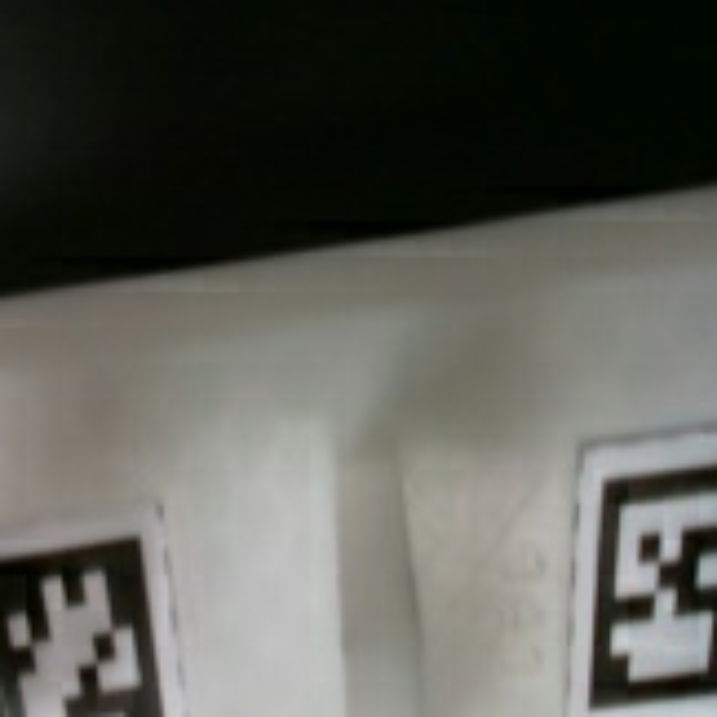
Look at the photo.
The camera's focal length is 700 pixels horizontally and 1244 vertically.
Is the point at <117, 648> less than 4 cm away from where the picture was taken?
Nope
Is the point at <152, 68> less than 5 cm away from where the picture was taken?
Nope
Is the point at <462, 586> less than 5 cm away from where the picture was taken?
Nope
Is the point at <542, 679> less than 20 cm away from where the picture was taken?
Yep
